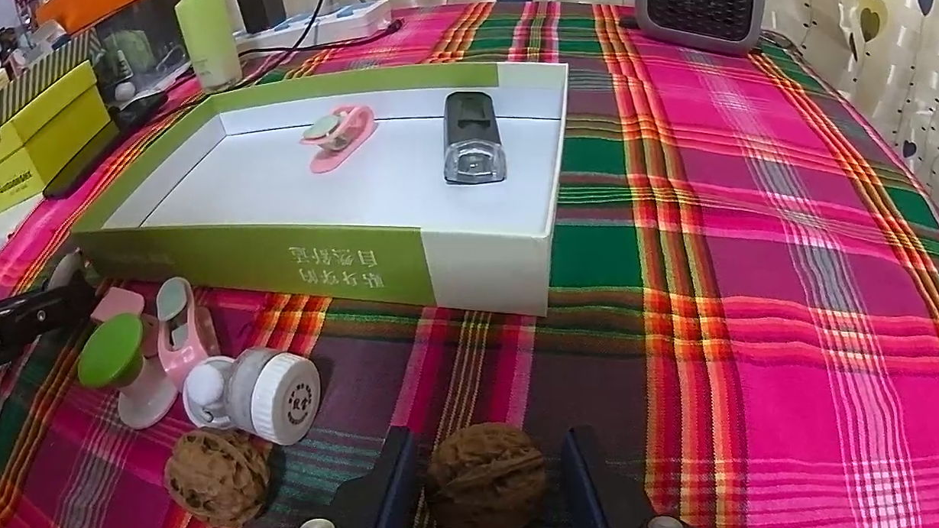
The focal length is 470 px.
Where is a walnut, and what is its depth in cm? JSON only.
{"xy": [485, 480], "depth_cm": 10.3}
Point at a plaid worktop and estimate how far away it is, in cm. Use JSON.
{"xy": [794, 344], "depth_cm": 13.8}
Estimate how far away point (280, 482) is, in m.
0.126
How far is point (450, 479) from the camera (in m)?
0.104
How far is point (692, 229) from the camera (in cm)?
17.9
